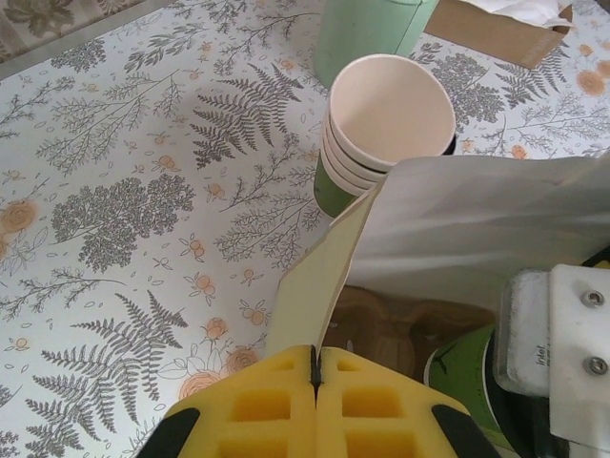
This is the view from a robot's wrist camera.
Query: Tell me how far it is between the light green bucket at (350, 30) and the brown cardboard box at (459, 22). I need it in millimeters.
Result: 190
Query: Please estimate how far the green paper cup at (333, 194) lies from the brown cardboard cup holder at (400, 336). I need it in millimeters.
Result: 136
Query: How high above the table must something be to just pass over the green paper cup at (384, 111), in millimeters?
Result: 156
